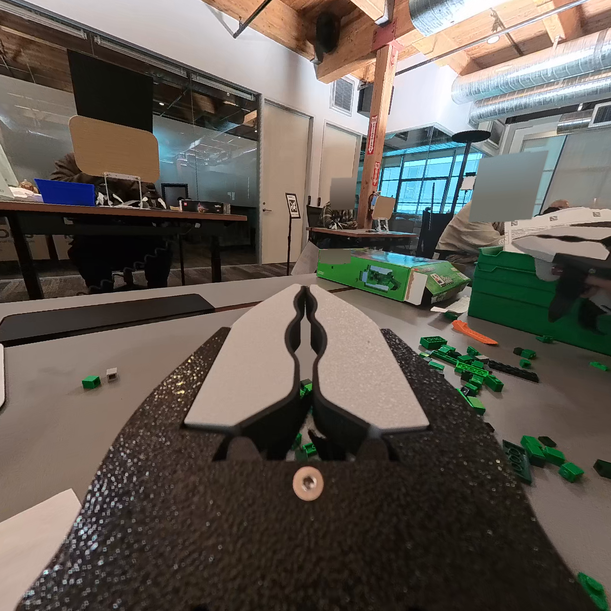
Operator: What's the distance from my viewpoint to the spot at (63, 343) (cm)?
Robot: I'd estimate 29.8 centimeters.
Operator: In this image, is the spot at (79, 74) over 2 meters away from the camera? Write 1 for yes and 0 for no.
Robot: 0
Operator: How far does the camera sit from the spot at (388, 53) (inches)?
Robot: About 122.9 inches.
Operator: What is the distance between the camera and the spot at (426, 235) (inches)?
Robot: The spot at (426, 235) sits about 82.0 inches away.
